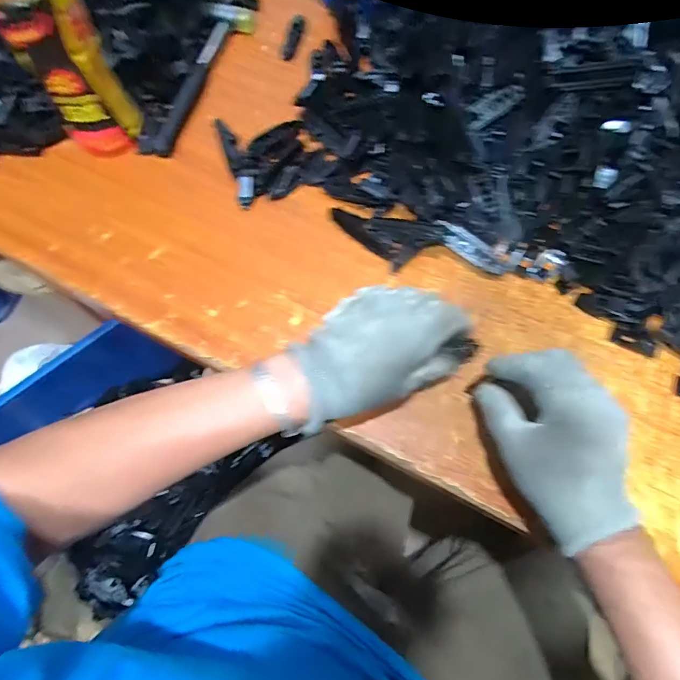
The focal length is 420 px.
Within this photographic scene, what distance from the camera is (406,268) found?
1.344ft

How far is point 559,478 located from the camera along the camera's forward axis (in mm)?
264

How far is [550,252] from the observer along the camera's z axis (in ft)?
1.32

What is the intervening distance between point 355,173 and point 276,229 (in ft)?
0.34

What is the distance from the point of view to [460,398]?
1.170 ft

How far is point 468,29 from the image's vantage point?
0.43 meters

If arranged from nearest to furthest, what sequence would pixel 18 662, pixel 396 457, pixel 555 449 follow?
pixel 18 662, pixel 555 449, pixel 396 457

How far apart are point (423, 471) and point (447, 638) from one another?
0.637 ft

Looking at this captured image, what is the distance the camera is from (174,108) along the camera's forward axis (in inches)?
19.14

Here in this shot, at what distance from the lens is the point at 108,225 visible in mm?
433

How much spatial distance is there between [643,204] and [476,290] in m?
0.17

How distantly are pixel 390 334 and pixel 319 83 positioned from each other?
338 millimetres

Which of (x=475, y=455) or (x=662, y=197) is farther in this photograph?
(x=662, y=197)

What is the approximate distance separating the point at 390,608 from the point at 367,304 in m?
0.29

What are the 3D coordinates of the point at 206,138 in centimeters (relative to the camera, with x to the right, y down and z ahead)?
(-14.9, -22.5, 47.8)

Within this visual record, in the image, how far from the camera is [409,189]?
413 millimetres

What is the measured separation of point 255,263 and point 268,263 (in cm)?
1.3

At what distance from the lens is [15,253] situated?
43.1 centimetres

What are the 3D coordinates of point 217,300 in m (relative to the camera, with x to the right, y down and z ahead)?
(-0.117, -0.038, 0.404)

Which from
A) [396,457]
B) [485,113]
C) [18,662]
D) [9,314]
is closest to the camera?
[18,662]

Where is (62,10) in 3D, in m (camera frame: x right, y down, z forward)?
(-0.234, -0.278, 0.364)

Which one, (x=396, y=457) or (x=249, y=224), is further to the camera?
(x=249, y=224)

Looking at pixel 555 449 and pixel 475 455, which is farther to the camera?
pixel 475 455
